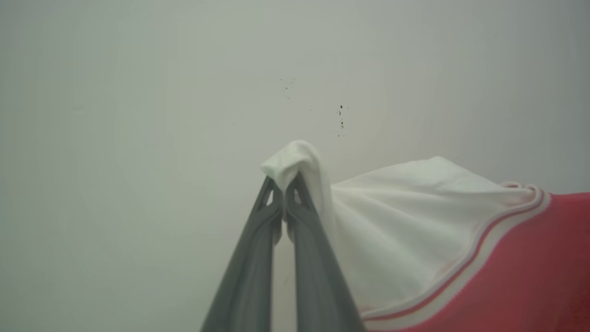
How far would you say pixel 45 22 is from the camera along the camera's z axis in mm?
314

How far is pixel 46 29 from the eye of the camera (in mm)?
313
